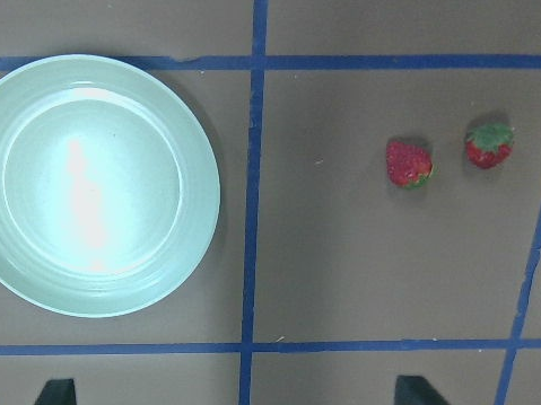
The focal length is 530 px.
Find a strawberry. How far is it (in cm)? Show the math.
Pixel: (489, 142)
Edges: (482, 126), (498, 163)
Size in the image = sqrt((498 - 482)**2 + (163 - 126)**2) = 40 px
True size ~ 2.9 cm
Depth = focal length * true size / size in the image = 530 * 2.9 / 40 = 38.4 cm
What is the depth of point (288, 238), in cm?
43.3
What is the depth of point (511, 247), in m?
0.439
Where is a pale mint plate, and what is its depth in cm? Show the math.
Pixel: (86, 183)
Edges: (85, 55), (85, 316)
Size in the image = 316 - 55 = 261 px
True size ~ 19.6 cm
Depth = focal length * true size / size in the image = 530 * 19.6 / 261 = 39.8 cm
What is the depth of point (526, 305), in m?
0.458
